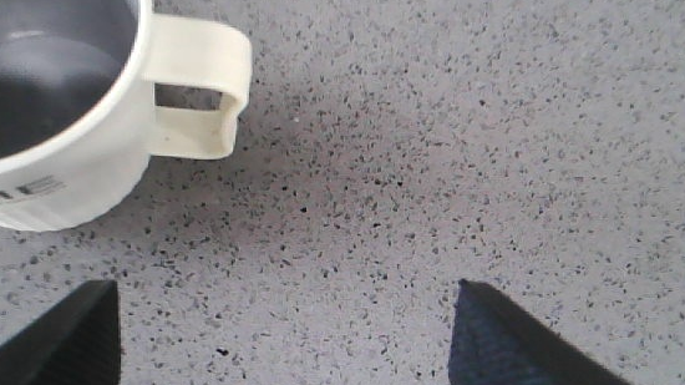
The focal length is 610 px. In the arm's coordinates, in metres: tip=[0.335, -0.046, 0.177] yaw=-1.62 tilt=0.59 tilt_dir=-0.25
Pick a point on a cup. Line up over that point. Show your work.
Cup: at (31, 47)
Where the gripper would land: (259, 332)
Gap right in the image ≈ -0.081 m
Gap up in the image ≈ 0.104 m
Image right, in the arm's axes = (cos(yaw), sin(yaw)) = (cos(-1.62), sin(-1.62)) = (-0.049, -0.999)
Image up, in the arm's axes = (-sin(yaw), cos(yaw)) = (0.999, -0.049)
Move = gap right × image right + gap up × image up = -0.081 × (-0.049, -0.999) + 0.104 × (0.999, -0.049) = (0.108, 0.076) m
New position = tip + move = (0.335, -0.046) + (0.108, 0.076) = (0.443, 0.030) m
Distance to move = √(0.108² + 0.076²) = 0.132 m
Already lined up (within 0.02 m)? 0.132 ≥ 0.02, so no
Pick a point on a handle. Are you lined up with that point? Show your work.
Handle: at (199, 54)
Where the gripper would land: (259, 332)
Gap right in the image ≈ -0.019 m
Gap up in the image ≈ 0.070 m
Image right, in the arm's axes = (cos(yaw), sin(yaw)) = (cos(-1.62), sin(-1.62)) = (-0.049, -0.999)
Image up, in the arm's axes = (-sin(yaw), cos(yaw)) = (0.999, -0.049)
Move = gap right × image right + gap up × image up = -0.019 × (-0.049, -0.999) + 0.070 × (0.999, -0.049) = (0.071, 0.016) m
New position = tip + move = (0.335, -0.046) + (0.071, 0.016) = (0.406, -0.030) m
Distance to move = √(0.071² + 0.016²) = 0.073 m
Lined up (within 0.02 m)? 0.073 ≥ 0.02, so no
